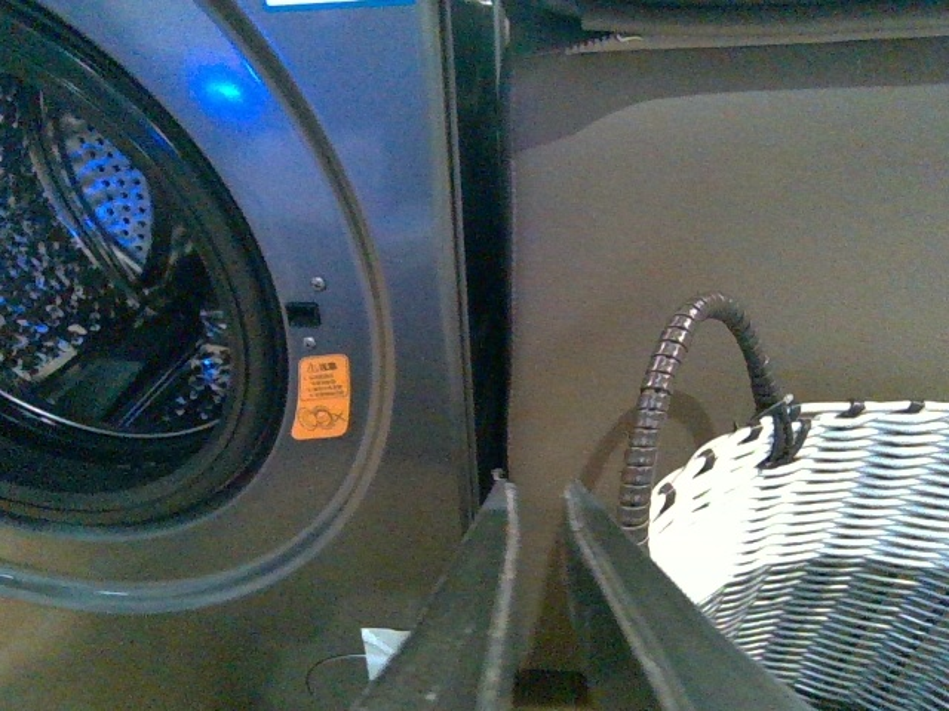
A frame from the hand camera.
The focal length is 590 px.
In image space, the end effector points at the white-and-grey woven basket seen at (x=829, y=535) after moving down.
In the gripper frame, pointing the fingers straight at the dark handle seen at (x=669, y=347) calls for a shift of 2.5 in right and 1.3 in down.
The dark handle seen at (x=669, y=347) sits 5.3 in from the gripper's fingertips.
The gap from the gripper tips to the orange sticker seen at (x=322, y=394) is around 10.7 in.
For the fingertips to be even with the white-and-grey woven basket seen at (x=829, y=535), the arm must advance 7.0 in.
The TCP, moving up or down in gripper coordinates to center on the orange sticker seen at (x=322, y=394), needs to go 4.9 in down.
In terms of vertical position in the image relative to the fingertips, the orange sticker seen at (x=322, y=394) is further up.
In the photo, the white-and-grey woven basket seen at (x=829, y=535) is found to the right of the gripper.
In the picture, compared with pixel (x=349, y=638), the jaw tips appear higher.
